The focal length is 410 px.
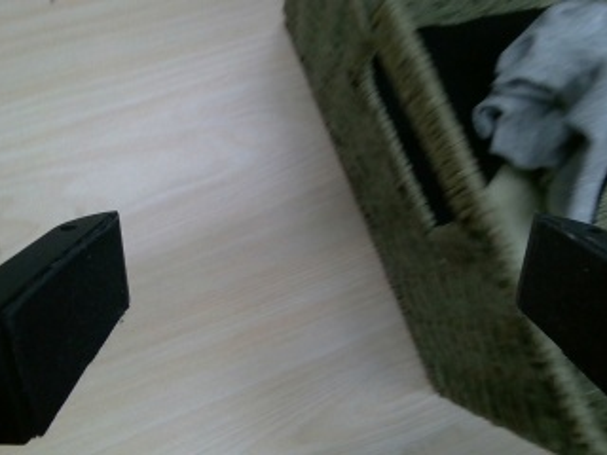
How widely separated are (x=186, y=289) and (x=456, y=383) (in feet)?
0.505

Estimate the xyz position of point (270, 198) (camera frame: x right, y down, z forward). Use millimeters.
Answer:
(-20, -18, 252)

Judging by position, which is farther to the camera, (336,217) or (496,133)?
(336,217)

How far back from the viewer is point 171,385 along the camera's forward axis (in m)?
0.229

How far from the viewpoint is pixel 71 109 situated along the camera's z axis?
0.819 feet

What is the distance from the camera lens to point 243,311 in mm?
239

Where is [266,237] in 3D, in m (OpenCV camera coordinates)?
(-0.022, 0.006, 0.248)

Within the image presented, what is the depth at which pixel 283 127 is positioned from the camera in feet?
0.855

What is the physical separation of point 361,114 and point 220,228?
0.344ft

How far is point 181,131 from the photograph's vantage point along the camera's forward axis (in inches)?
9.99

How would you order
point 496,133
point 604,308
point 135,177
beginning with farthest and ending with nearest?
1. point 135,177
2. point 496,133
3. point 604,308

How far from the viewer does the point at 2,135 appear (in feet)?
0.797

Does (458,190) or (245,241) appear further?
(245,241)

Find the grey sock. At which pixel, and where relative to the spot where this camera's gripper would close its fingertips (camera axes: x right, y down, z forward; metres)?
[558,105], offset (0.125, -0.066, 0.104)

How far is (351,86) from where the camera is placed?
20.4 centimetres

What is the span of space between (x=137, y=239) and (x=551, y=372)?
0.211 metres

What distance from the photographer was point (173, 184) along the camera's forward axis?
248 millimetres

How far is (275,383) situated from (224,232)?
93 mm
